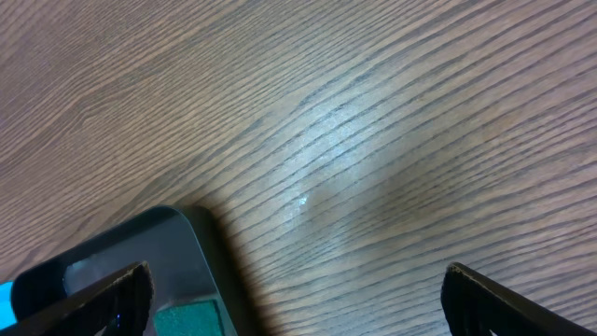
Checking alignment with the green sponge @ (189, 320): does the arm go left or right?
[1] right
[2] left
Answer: 2
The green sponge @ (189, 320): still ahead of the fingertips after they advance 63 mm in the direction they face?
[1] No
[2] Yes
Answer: 2
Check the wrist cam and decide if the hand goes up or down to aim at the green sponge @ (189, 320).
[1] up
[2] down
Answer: 2
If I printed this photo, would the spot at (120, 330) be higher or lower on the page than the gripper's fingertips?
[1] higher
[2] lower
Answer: 2
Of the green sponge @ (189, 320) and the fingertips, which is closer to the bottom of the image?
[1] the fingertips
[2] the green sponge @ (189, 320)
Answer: 2
